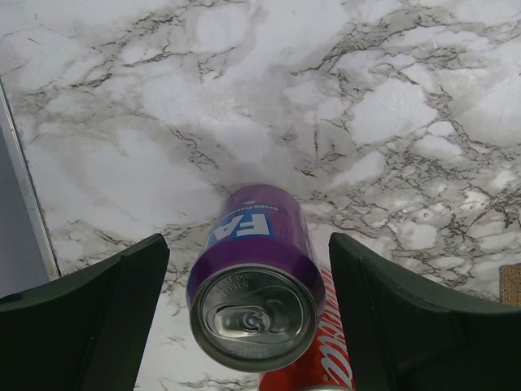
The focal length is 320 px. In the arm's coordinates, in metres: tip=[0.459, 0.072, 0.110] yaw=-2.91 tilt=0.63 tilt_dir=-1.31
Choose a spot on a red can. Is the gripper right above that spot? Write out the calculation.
Red can: at (322, 368)
Going straight down, the gripper lands at: (248, 239)
Error right in the image ≈ 0.036 m
Error up in the image ≈ -0.061 m
Image right, in the arm's axes = (cos(yaw), sin(yaw)) = (cos(-2.91), sin(-2.91)) = (-0.973, -0.230)
Image up, in the arm's axes = (-sin(yaw), cos(yaw)) = (0.230, -0.973)
Move = error right × image right + error up × image up = 0.036 × (-0.973, -0.230) + (-0.061) × (0.230, -0.973) = (-0.049, 0.051) m
New position = tip + move = (0.459, 0.072) + (-0.049, 0.051) = (0.410, 0.123) m
Distance to move = √((-0.049)² + 0.051²) = 0.071 m
Lined up (within 0.02 m)? 0.071 ≥ 0.02, so no
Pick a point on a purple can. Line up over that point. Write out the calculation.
Purple can: at (256, 292)
Going straight down, the gripper lands at: (248, 239)
Error right in the image ≈ 0.005 m
Error up in the image ≈ -0.014 m
Image right, in the arm's axes = (cos(yaw), sin(yaw)) = (cos(-2.91), sin(-2.91)) = (-0.973, -0.230)
Image up, in the arm's axes = (-sin(yaw), cos(yaw)) = (0.230, -0.973)
Move = error right × image right + error up × image up = 0.005 × (-0.973, -0.230) + (-0.014) × (0.230, -0.973) = (-0.008, 0.012) m
New position = tip + move = (0.459, 0.072) + (-0.008, 0.012) = (0.451, 0.084) m
Distance to move = √((-0.008)² + 0.012²) = 0.014 m
Lined up before moving (within 0.02 m)? 0.014 < 0.02, so yes
